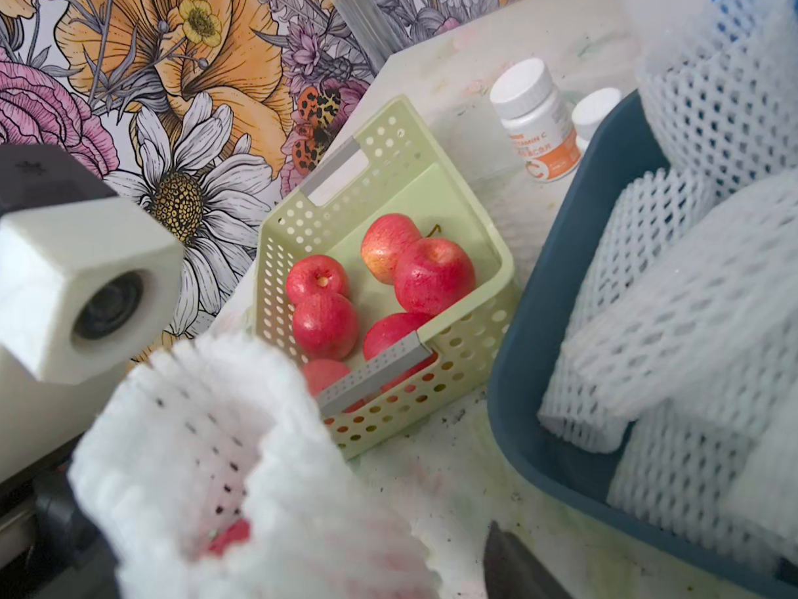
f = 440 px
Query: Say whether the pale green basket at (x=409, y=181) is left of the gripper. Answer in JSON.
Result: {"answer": false}
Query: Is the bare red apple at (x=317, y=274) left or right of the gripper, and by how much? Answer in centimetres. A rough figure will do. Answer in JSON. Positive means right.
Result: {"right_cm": -2}
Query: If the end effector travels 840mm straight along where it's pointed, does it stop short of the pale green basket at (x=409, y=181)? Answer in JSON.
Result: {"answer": false}
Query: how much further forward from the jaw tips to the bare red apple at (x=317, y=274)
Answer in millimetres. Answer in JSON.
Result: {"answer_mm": 330}
